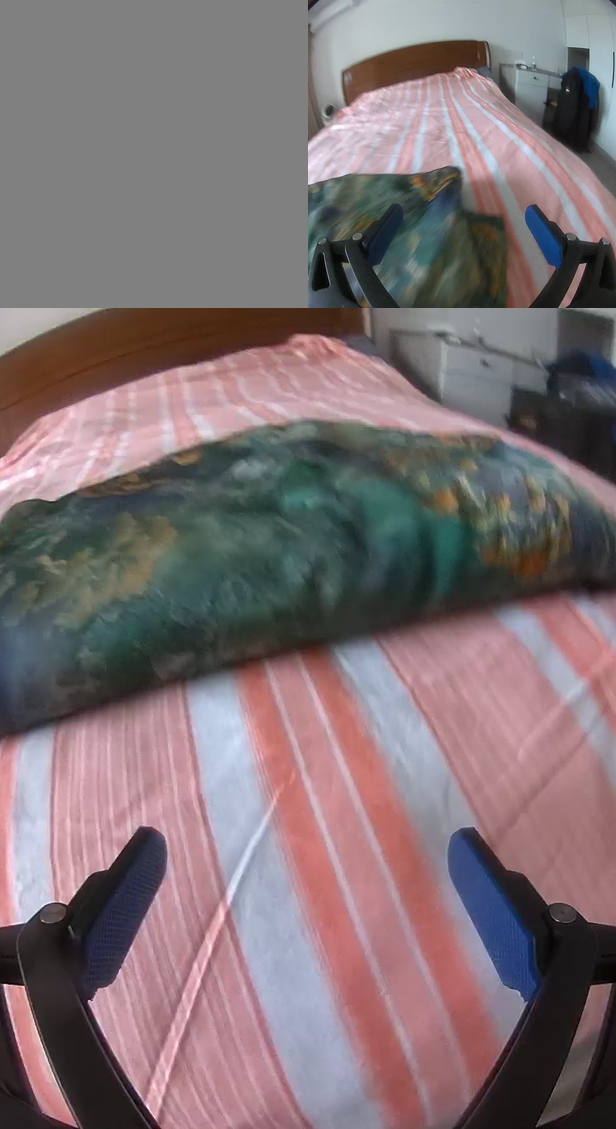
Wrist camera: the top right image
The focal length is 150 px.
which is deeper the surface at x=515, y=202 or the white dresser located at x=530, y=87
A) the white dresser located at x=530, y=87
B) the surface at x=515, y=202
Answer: A
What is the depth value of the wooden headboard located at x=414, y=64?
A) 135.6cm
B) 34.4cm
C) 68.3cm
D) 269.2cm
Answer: A
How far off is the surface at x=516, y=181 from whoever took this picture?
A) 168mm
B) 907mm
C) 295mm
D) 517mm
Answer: C
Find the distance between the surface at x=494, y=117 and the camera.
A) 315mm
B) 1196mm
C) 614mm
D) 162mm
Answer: C
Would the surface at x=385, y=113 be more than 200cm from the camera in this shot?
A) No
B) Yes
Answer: A
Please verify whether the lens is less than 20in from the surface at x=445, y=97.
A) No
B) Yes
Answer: A
